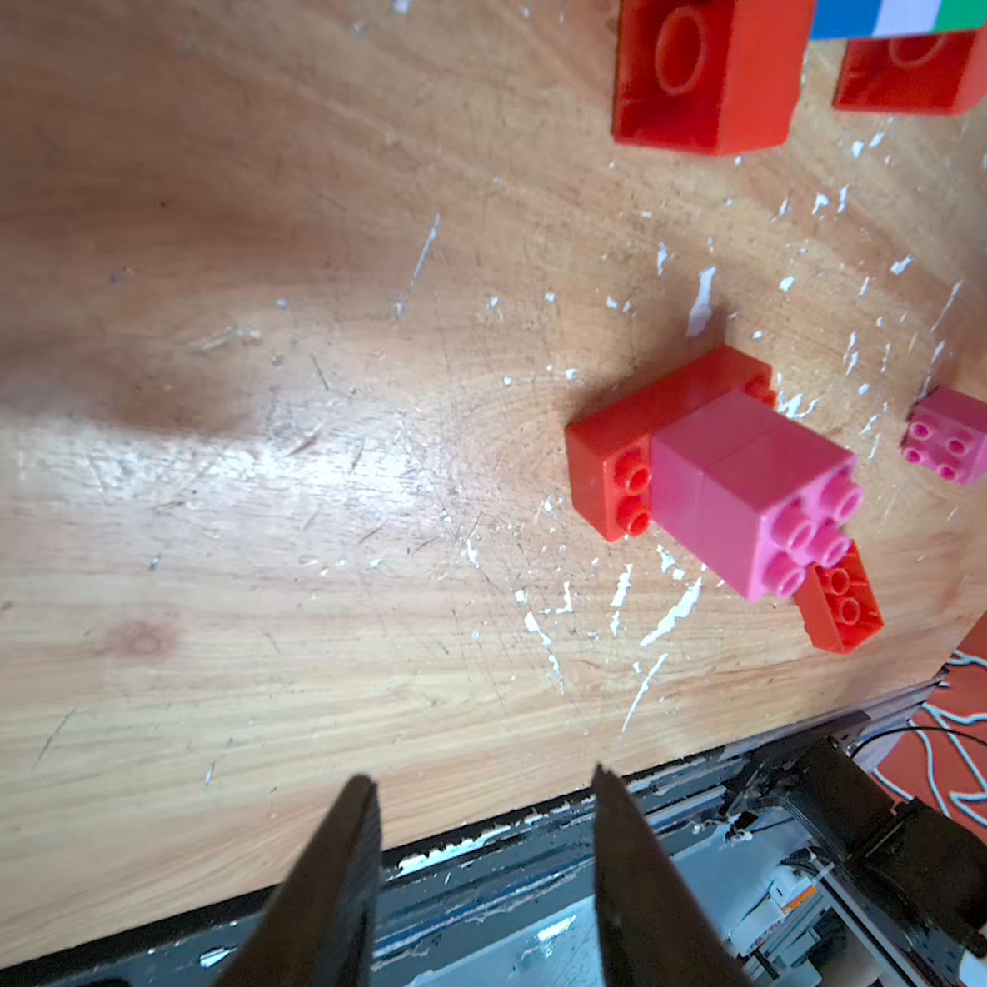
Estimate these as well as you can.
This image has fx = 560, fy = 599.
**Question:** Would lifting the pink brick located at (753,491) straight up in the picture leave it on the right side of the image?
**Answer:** yes

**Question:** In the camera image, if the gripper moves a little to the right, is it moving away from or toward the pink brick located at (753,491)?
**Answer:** toward

